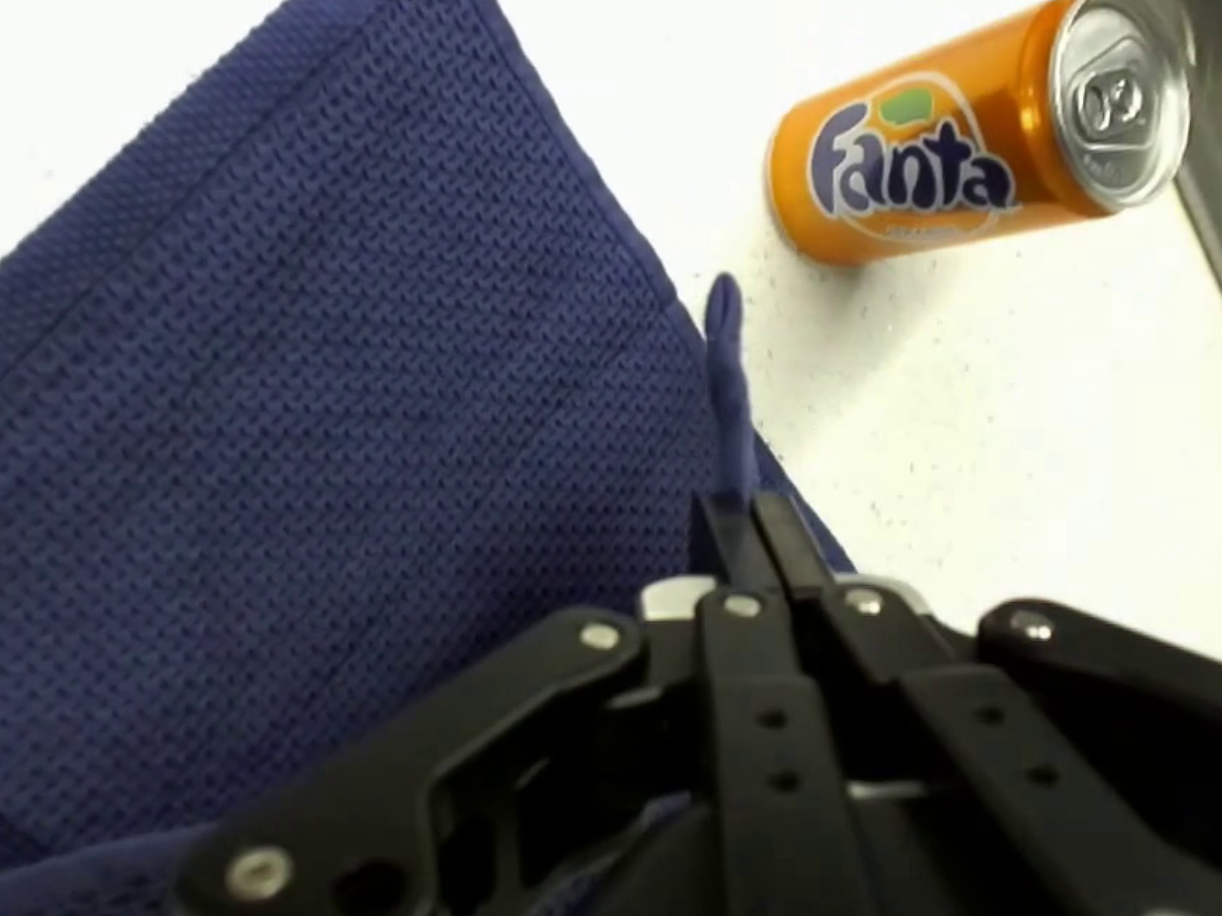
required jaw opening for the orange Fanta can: 5.2 cm.
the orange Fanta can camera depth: 27.9 cm.
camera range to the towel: 24.9 cm.
